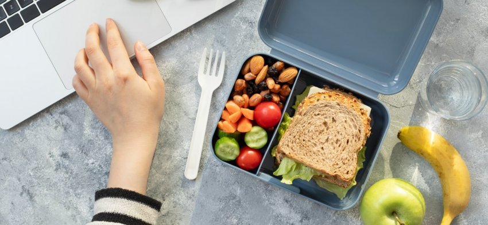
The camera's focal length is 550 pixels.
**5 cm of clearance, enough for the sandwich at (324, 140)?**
nope

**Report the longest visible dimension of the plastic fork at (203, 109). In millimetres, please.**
167 mm

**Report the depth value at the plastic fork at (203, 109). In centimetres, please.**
69.9 cm

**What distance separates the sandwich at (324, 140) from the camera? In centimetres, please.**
66.6 cm

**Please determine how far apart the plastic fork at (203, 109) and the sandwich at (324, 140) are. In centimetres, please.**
15.8 cm

